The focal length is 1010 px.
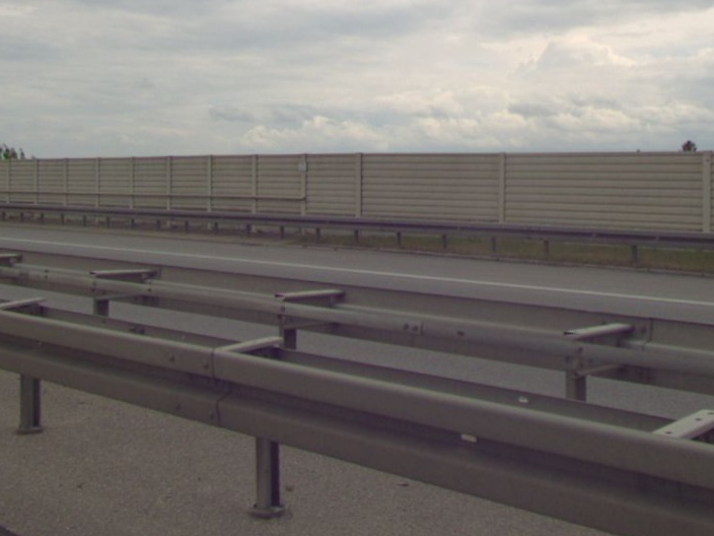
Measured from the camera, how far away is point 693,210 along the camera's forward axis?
65.4 feet

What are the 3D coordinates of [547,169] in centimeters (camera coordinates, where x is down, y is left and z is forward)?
(-212, -423, 2226)

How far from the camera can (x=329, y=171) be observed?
2612 cm

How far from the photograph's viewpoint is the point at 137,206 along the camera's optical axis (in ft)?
105

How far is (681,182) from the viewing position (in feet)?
65.8

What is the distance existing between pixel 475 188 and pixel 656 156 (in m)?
4.61

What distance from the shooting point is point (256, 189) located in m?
28.1

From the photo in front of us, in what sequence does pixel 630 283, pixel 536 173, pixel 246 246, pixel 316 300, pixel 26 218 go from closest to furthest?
pixel 316 300, pixel 630 283, pixel 536 173, pixel 246 246, pixel 26 218

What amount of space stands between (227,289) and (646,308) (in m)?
5.61

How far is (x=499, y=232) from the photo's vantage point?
2097 cm

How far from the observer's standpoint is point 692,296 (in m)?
14.2

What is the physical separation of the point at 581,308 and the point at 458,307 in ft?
5.03

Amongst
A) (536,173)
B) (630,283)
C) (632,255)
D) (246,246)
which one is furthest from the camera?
(246,246)

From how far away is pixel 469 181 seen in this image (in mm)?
23563

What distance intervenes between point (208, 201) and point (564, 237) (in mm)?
12857

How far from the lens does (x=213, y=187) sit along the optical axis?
96.7ft

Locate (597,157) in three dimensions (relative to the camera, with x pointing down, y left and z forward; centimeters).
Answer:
(-229, -516, 2135)

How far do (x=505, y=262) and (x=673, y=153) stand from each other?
13.3ft

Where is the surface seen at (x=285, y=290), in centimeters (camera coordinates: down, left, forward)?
(29, 96, 1401)

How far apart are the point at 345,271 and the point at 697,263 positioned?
6.65m

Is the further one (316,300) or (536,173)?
(536,173)

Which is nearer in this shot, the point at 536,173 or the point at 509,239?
the point at 509,239
